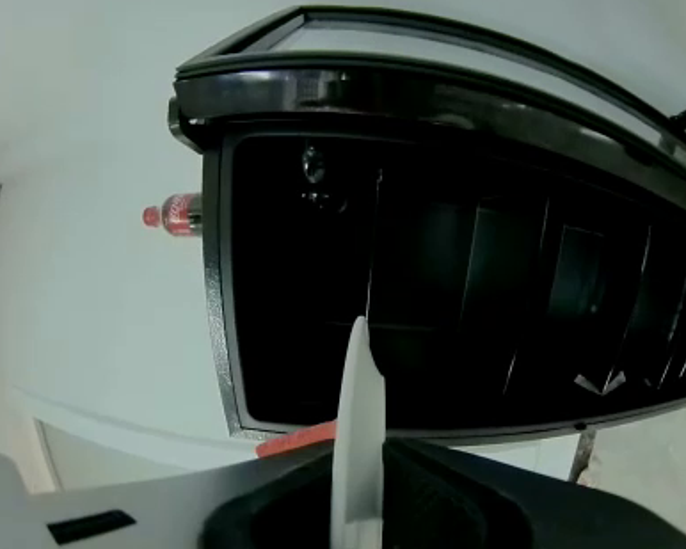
The distance from the camera to the point at (567, 468) comes out to 24.4 inches.
The distance from the camera to the fridge at (471, 301) comes out to 22.6 inches.
The distance from the camera to the point at (194, 246) comes out to 24.6 inches.
The distance from the camera to the point at (198, 91) comes out to 7.9 inches.
The distance from the camera to the point at (418, 116) comes out to 8.4 inches.
The distance from the camera to the point at (157, 148) comes out to 23.6 inches.
